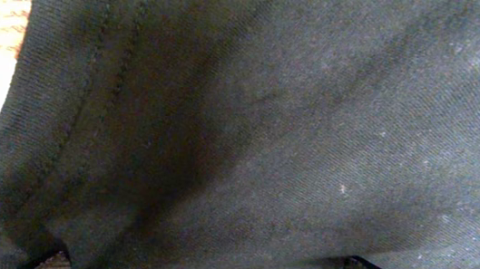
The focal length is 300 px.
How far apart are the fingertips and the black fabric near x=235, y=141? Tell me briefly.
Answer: The gap between the jaw tips and the black fabric near x=235, y=141 is about 4.2 cm.
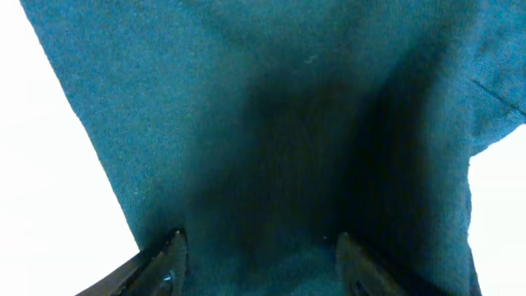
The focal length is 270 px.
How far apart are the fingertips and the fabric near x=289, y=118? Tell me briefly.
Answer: The gap between the jaw tips and the fabric near x=289, y=118 is about 4.6 cm.
